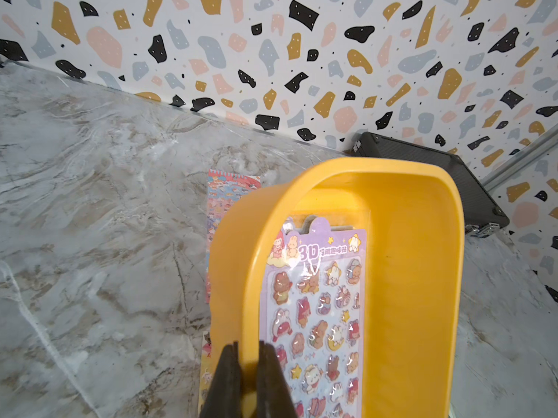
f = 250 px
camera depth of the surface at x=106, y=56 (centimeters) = 42
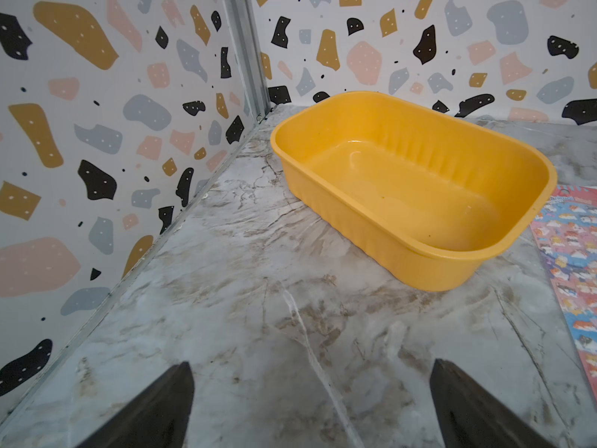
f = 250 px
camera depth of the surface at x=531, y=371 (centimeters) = 16
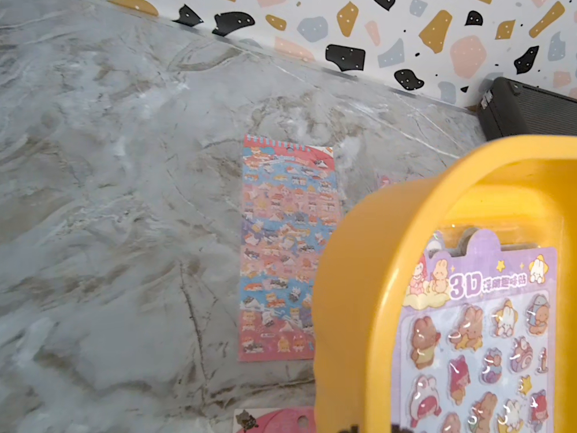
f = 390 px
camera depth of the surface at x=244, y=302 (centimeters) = 31
